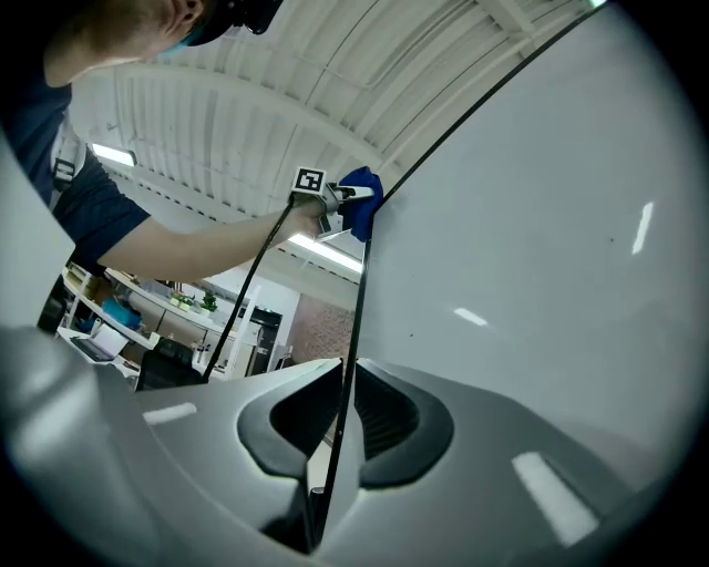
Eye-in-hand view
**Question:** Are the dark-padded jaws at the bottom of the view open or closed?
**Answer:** They look nearly closed, with only a narrow gap between them.

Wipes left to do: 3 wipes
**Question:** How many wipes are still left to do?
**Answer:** 3 wipes

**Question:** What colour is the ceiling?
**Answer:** White

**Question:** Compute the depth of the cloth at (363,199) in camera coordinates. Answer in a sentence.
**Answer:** That's 15.4 inches.

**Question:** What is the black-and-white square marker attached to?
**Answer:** It is on the device held in the person's hand.

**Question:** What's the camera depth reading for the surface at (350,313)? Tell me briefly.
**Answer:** Around 127.5 inches.

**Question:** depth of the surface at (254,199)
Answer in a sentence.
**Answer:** It's 69.8 inches away.

